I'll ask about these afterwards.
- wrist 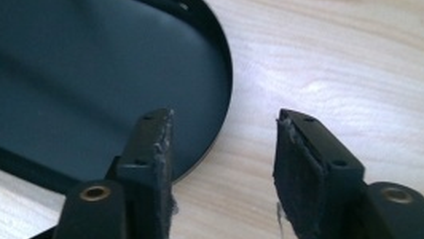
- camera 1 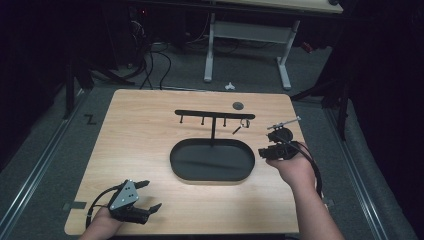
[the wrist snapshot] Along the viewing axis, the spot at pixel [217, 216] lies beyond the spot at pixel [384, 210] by 15 cm.
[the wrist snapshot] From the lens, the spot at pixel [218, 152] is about 23 cm away.
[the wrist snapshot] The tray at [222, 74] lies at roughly 24 cm from the camera.
